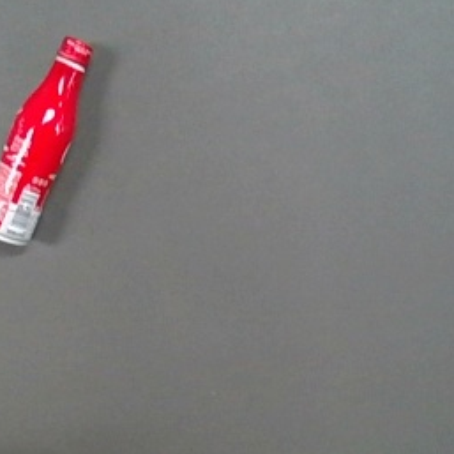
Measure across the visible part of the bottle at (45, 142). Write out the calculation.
True size: about 5.1 cm
Edges: (12, 129), (68, 151)
Size in the image = sqrt((68 - 12)^2 + (151 - 129)^2) = 60 px
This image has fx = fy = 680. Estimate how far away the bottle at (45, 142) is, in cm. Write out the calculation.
Depth = focal length * true size / size in the image = 680 * 5.1 / 60 = 57.8 cm
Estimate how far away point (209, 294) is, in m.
0.669
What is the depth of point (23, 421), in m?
0.697
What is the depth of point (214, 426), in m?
0.700
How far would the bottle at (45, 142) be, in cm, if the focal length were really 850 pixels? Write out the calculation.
Depth = focal length * true size / size in the image = 850 * 5.1 / 60 = 72.2 cm
